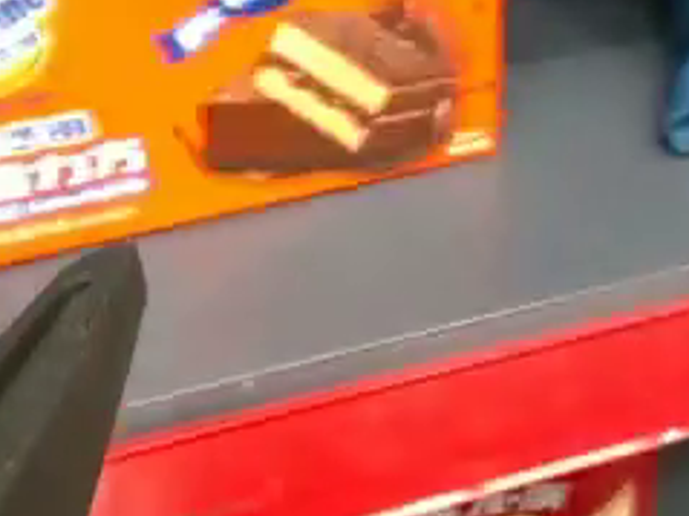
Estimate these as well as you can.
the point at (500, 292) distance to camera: 26.8 cm
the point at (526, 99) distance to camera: 35.2 cm
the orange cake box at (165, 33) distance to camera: 26.7 cm
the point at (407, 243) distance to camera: 29.0 cm
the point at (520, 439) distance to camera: 25.8 cm
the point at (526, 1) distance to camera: 41.7 cm
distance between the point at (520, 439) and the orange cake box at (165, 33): 14.8 cm
